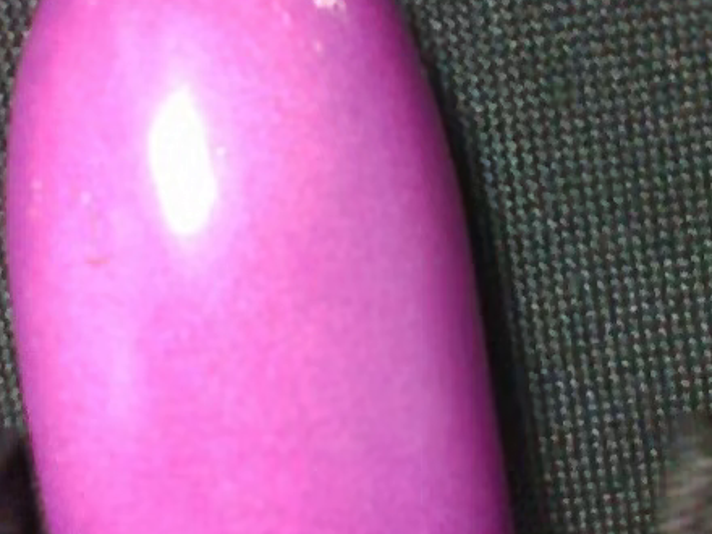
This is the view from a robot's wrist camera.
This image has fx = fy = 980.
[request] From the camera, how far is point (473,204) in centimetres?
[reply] 12.8 centimetres or so.
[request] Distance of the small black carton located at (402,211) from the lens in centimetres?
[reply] I'd need a view that shows the small black carton, and this one doesn't.
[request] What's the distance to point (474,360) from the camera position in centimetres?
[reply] About 9.6 centimetres from the camera.
